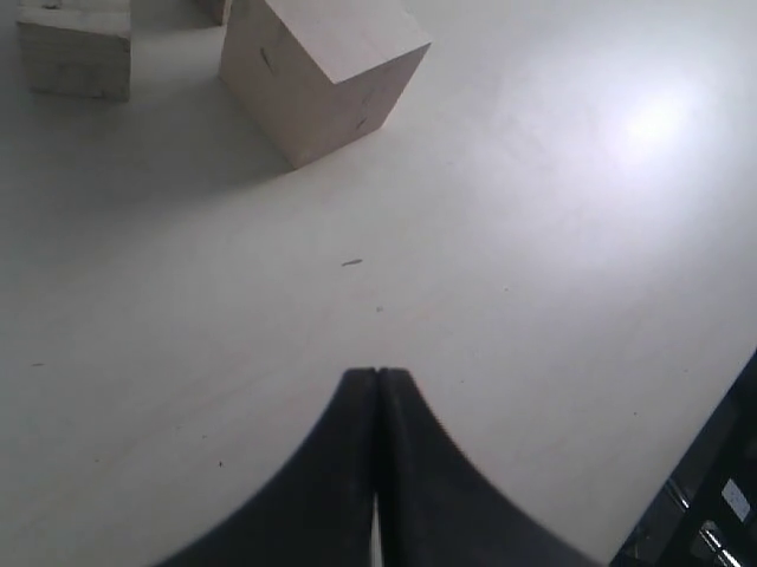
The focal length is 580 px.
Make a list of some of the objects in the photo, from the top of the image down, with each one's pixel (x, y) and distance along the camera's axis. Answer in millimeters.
wooden block: [71, 47]; 298 mm
wooden block: [318, 77]; 298 mm

